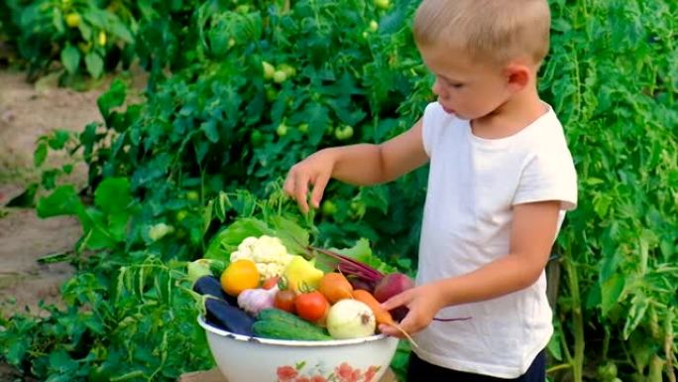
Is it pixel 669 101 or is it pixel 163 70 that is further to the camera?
pixel 163 70

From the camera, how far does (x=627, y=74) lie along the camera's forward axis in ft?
12.7

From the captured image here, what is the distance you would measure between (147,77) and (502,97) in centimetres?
504

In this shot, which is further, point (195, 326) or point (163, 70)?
point (163, 70)

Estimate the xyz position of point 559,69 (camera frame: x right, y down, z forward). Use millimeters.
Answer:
(590, -323, 3797)

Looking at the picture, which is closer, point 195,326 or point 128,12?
point 195,326

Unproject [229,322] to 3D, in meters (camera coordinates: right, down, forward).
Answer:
(-0.20, 0.24, 2.61)

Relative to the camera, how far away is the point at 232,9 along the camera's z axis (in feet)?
18.5

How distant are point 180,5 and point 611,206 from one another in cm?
280

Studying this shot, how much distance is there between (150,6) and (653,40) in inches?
144

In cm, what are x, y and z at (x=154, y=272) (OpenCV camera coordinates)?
(-43, 19, 332)

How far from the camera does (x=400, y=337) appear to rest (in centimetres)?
258

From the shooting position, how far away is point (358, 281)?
2787mm

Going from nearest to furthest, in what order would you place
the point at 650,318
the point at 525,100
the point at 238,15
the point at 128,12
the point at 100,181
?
the point at 525,100, the point at 650,318, the point at 238,15, the point at 100,181, the point at 128,12

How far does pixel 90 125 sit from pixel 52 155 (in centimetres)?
89

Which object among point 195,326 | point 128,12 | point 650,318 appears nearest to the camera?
point 195,326

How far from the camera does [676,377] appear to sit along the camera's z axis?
13.9ft

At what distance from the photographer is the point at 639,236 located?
374 cm

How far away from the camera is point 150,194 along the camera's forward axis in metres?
4.82

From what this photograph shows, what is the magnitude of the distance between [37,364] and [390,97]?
1.29 metres

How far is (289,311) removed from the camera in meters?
2.61

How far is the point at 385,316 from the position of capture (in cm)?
256

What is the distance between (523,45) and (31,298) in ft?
8.80
